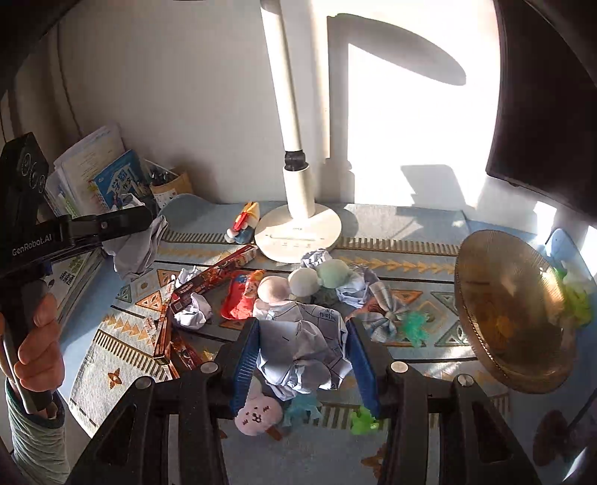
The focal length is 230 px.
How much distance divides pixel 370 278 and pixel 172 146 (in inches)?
19.99

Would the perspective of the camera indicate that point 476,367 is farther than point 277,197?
No

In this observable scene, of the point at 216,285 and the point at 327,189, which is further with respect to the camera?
the point at 327,189

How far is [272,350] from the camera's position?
0.113 metres

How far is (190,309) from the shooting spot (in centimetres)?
28.9

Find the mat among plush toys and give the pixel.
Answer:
[249, 335]

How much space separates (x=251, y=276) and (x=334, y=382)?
0.248 metres

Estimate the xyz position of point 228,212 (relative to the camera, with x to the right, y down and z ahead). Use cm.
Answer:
(-16.6, -12.0, 50.1)

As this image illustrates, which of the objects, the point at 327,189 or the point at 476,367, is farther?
the point at 327,189

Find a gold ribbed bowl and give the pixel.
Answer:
(511, 317)

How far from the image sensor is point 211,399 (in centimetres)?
6.2

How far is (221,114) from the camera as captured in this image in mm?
362

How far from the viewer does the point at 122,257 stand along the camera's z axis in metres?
0.132

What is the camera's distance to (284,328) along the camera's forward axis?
113 mm

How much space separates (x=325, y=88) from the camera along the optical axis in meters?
0.301

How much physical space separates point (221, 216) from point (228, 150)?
5.92 inches

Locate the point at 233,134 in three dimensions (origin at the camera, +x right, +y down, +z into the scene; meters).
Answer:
(-0.134, -0.262, 0.395)

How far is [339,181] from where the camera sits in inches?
17.16

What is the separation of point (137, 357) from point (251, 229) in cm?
30.6
